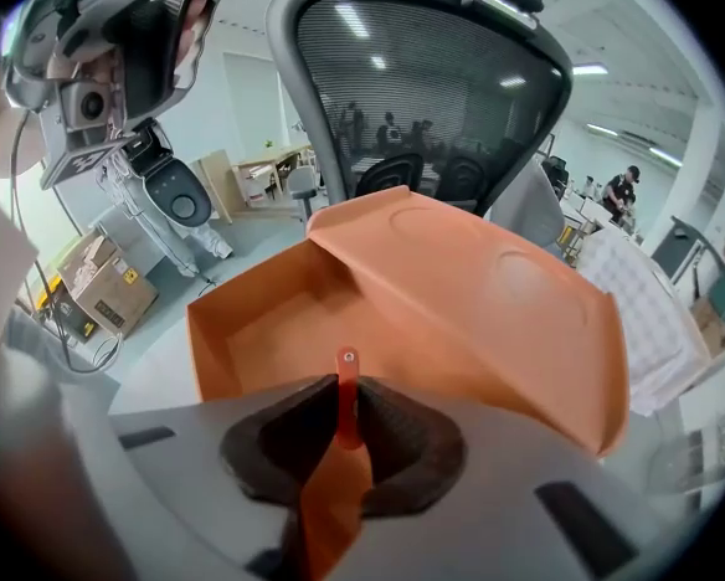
How far into the scene is the spot at 468,235, counting from the camera? Report lengths in m.
Roughly 0.148 m
Hey, which is nearer the camera, the spot at 222,328 or the spot at 488,358?
The spot at 488,358
how far the spot at 468,235 from the spot at 291,266
Report lengths in m.
Roughly 0.157 m
